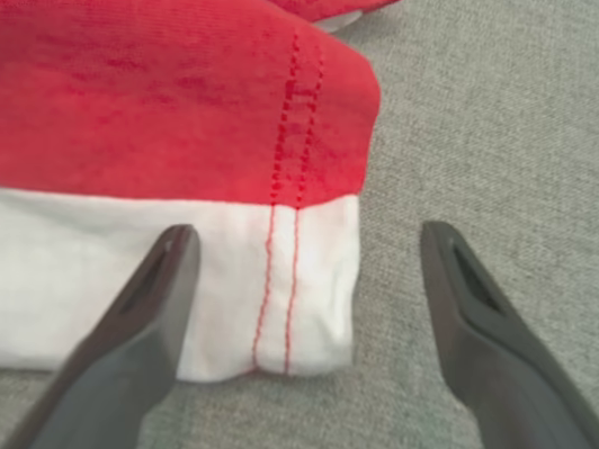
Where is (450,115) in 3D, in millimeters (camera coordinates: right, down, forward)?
(42, -30, 153)

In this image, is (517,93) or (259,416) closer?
(259,416)

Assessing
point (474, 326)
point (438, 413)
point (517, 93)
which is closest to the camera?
point (474, 326)

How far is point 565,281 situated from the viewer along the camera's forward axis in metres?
0.135

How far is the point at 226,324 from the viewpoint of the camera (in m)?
0.108

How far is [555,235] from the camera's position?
141mm

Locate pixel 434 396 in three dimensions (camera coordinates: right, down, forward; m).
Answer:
(0.028, 0.036, 0.117)

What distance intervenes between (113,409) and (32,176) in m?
0.054

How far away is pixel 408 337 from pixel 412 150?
50 mm

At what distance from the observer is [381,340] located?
12.1cm

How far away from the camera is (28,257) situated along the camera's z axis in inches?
4.23

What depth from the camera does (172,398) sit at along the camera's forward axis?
0.109 m

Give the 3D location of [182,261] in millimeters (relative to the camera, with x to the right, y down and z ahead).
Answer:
(-20, 6, 97)

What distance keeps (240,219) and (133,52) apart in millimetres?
38

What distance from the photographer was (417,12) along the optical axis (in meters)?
0.171

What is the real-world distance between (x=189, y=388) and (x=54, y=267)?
0.117 ft

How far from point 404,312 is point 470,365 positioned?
40 millimetres

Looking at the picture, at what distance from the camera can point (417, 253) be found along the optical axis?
0.131 metres

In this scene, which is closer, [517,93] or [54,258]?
[54,258]

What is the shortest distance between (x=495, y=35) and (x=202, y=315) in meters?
0.129

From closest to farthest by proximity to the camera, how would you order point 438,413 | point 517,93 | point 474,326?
point 474,326 → point 438,413 → point 517,93

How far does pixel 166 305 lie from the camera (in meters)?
0.088
